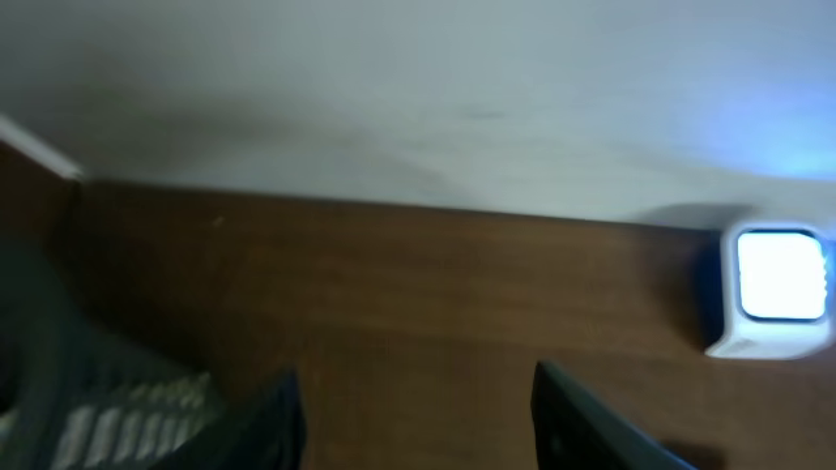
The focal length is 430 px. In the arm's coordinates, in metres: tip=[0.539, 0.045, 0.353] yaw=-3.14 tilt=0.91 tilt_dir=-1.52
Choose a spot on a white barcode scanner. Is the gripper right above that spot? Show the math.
White barcode scanner: at (764, 266)
Spot straight below the gripper: (438, 430)
Error right in the image: about 0.305 m
Error up in the image: about 0.138 m
Image right, in the arm's axes = (cos(yaw), sin(yaw)) = (cos(-3.14), sin(-3.14)) = (-1.000, -0.002)
Image up, in the arm's axes = (-sin(yaw), cos(yaw)) = (0.002, -1.000)
Move = error right * image right + error up * image up = 0.305 * (-1.000, -0.002) + 0.138 * (0.002, -1.000) = (-0.305, -0.139) m
New position = tip + move = (0.539, 0.045) + (-0.305, -0.139) = (0.234, -0.094) m
Length of the move = sqrt((-0.305)^2 + (-0.139)^2) = 0.335 m
Lined up (within 0.02 m)? 0.335 >= 0.02, so no
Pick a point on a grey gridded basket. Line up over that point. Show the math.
Grey gridded basket: at (111, 405)
Spot straight below the gripper: (438, 430)
Error right in the image: about -0.241 m
Error up in the image: about 0.009 m
Image right, in the arm's axes = (cos(yaw), sin(yaw)) = (cos(-3.14), sin(-3.14)) = (-1.000, -0.002)
Image up, in the arm's axes = (-sin(yaw), cos(yaw)) = (0.002, -1.000)
Move = error right * image right + error up * image up = -0.241 * (-1.000, -0.002) + 0.009 * (0.002, -1.000) = (0.241, -0.009) m
New position = tip + move = (0.539, 0.045) + (0.241, -0.009) = (0.780, 0.036) m
Length of the move = sqrt(0.241^2 + (-0.009)^2) = 0.241 m
Already lined up (within 0.02 m)? 0.241 >= 0.02, so no
